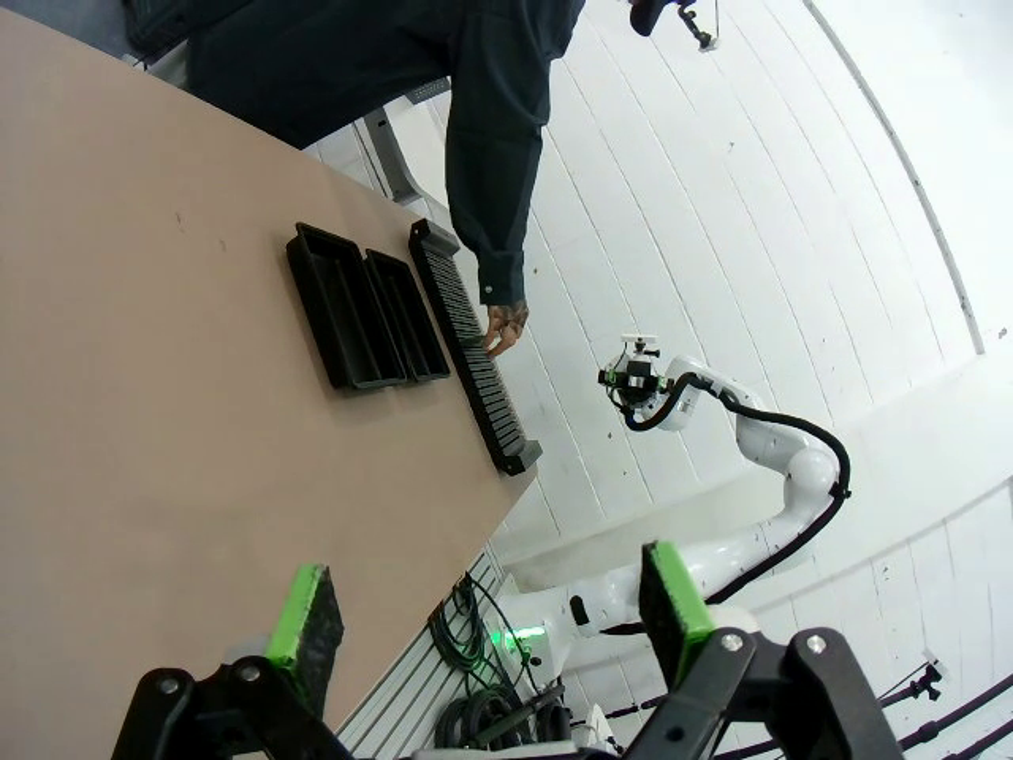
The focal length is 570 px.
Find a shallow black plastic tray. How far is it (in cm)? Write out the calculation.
Location: (402, 304)
Edges: (382, 253), (431, 379)
Size in the image = √((431 - 382)² + (379 - 253)²) = 135 px
Actual size ≈ 18.9 cm
Distance from the camera = focal length × actual size / size in the image = 570 × 18.9 / 135 = 79.8 cm
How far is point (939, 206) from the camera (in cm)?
175.7
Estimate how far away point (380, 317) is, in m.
0.684
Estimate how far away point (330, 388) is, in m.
0.560
